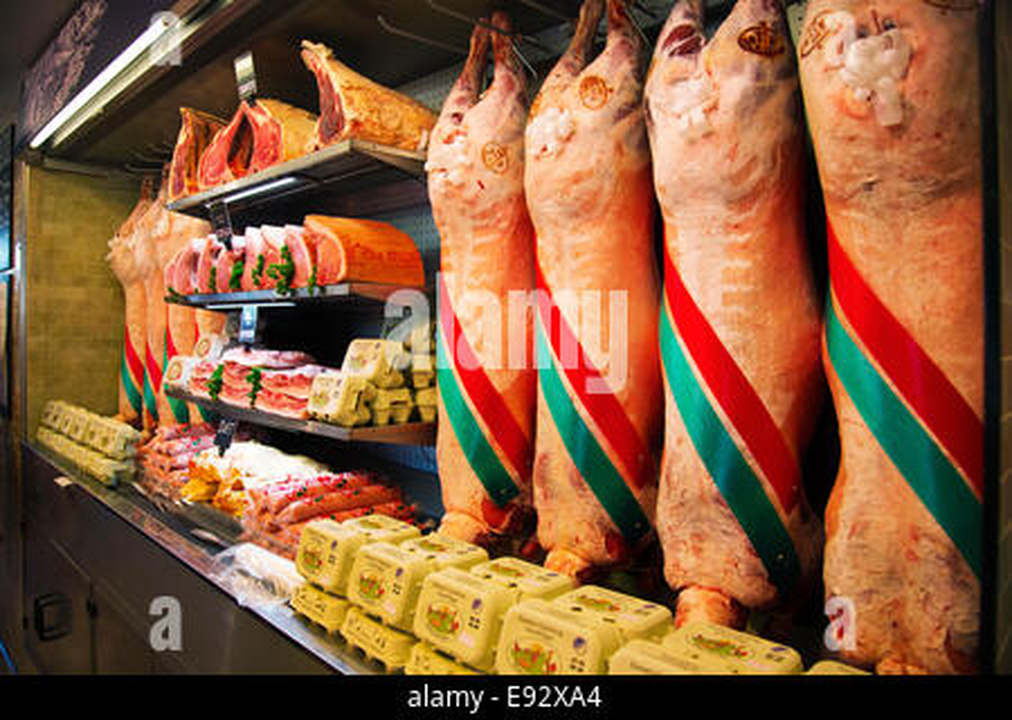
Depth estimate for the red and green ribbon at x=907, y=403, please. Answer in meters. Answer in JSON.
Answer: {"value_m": 1.172}
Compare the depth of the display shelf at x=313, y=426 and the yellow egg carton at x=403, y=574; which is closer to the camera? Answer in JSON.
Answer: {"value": "yellow egg carton"}
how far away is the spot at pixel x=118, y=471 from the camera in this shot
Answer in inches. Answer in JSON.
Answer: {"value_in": 104.8}
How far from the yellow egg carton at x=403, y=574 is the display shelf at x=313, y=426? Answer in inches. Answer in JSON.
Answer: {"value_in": 24.7}
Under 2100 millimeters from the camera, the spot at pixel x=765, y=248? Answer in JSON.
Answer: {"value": true}
